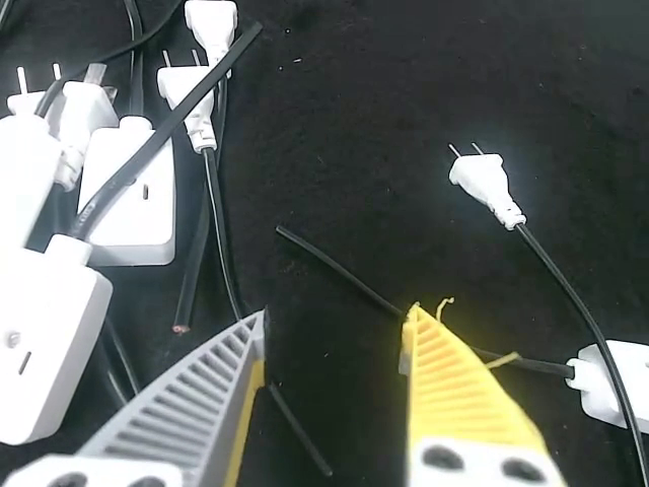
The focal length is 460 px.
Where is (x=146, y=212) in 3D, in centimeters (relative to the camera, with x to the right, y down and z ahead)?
(-5.7, -0.9, 15.9)

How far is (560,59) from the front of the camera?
0.281m

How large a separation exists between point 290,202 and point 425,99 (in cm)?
9.9

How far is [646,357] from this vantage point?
182 mm

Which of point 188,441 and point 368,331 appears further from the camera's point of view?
point 368,331

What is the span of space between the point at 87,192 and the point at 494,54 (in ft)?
0.763

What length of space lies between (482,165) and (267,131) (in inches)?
3.94

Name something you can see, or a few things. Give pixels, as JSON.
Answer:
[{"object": "black wire", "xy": [342, 270]}]

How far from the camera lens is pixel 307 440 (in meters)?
0.158

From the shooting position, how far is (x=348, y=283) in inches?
7.36

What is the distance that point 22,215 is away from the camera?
0.485ft

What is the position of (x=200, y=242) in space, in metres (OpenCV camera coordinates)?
(-0.042, 0.002, 0.172)

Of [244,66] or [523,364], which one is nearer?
[523,364]

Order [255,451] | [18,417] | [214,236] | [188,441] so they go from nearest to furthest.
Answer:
1. [188,441]
2. [18,417]
3. [255,451]
4. [214,236]

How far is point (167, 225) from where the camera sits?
6.30 inches

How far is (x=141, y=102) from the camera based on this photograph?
0.192m

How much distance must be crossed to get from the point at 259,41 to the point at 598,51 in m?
0.219

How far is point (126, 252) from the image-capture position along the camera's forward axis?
0.157 m
